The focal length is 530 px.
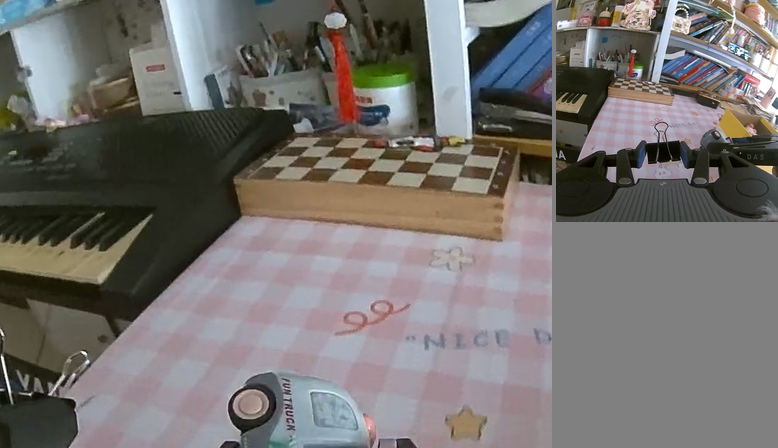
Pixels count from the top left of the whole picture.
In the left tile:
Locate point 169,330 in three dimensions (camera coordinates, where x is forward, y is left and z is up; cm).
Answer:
(43.1, 9.0, -8.7)

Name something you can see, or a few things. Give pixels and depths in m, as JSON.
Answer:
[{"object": "black keyboard", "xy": [63, 205], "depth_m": 0.687}, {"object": "wooden chessboard", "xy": [381, 183], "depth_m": 0.498}, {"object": "pink checked tablecloth", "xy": [318, 290], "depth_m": 0.441}]

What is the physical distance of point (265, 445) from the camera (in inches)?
4.77

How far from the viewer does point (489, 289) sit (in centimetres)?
39.9

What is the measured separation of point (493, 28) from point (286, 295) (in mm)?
431

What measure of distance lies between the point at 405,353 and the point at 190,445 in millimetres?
160

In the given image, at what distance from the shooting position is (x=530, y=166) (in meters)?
0.576

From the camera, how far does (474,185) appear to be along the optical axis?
0.464m

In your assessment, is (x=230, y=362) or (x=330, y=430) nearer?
(x=330, y=430)

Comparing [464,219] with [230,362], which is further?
[464,219]

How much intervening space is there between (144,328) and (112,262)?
117 millimetres

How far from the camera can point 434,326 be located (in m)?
0.373

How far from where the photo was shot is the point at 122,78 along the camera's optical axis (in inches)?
38.20

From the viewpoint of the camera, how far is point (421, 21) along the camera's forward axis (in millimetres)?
773

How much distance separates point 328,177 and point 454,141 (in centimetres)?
15.4

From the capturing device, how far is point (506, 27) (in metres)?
0.583

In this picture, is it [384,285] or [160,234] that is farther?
[160,234]

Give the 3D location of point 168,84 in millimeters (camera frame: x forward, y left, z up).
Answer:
(856, 180, 237)
